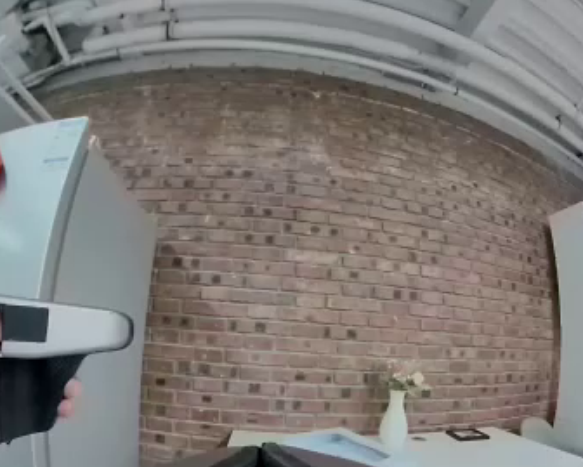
Q1. I want to know how far the spot at 269,217 is from the camera.
A1. Depth: 115.7 centimeters.

Q2. Depth of the tall grey-white cabinet @ 106,245 from the viewer?
A2. I'd say 62.3 centimeters.

Q3. depth check: the spot at 436,162 vs the spot at 153,223, which is farther
A3. I think the spot at 436,162.

